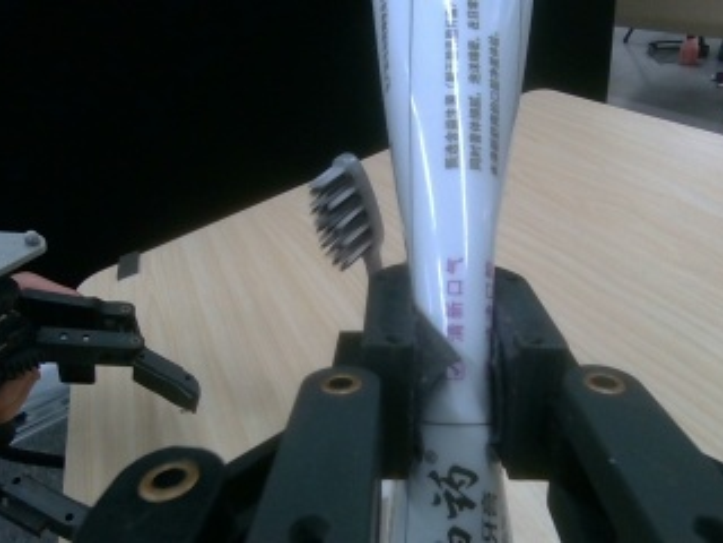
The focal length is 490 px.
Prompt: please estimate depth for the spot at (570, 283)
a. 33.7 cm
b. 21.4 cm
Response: a

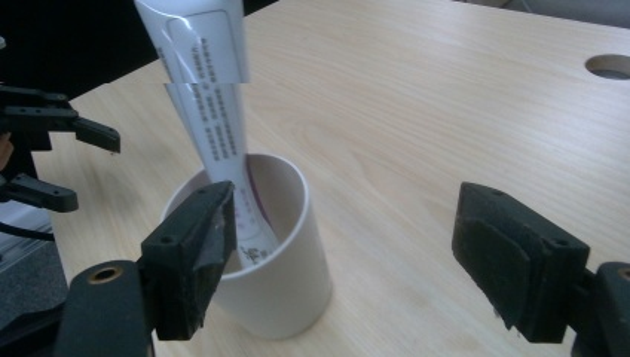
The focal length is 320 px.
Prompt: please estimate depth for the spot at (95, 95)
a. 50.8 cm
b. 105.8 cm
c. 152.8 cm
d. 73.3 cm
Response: a

